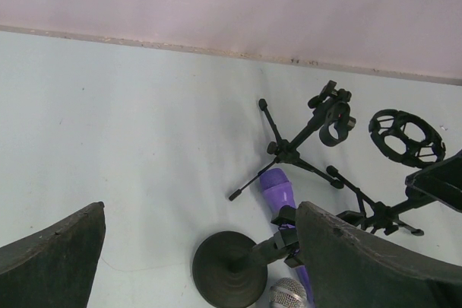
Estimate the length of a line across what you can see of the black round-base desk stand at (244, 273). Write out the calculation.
Real size ~ 9.9 cm
Edges: (244, 235), (245, 307)
Size in pixels = sqrt((245 - 244)**2 + (307 - 235)**2) = 72 px
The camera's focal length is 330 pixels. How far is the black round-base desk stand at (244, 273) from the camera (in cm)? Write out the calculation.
Depth = focal length * real size / size in pixels = 330 * 9.9 / 72 = 45.4 cm
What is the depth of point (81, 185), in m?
0.473
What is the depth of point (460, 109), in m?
0.767
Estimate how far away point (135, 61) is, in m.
0.591
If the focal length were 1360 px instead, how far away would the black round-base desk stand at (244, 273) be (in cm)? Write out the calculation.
Depth = focal length * real size / size in pixels = 1360 * 9.9 / 72 = 187.0 cm
